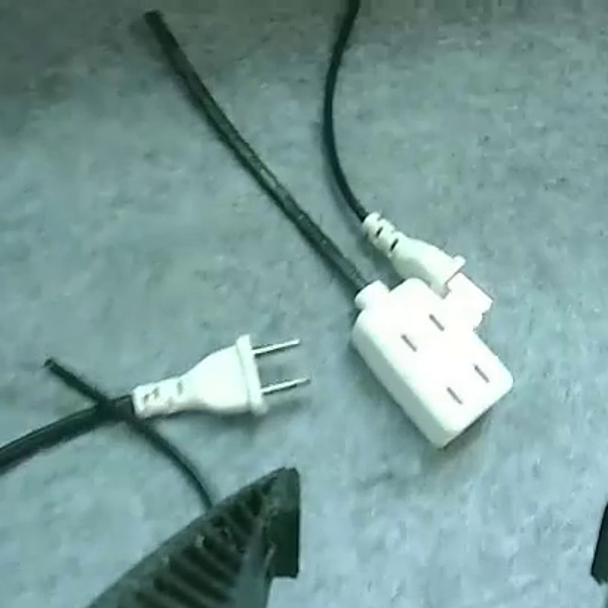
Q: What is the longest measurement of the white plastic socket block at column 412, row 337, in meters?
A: 0.057
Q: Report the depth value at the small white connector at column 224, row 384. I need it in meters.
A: 0.213
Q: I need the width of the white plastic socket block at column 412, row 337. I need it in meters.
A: 0.036
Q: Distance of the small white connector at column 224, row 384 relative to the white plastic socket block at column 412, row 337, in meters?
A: 0.062
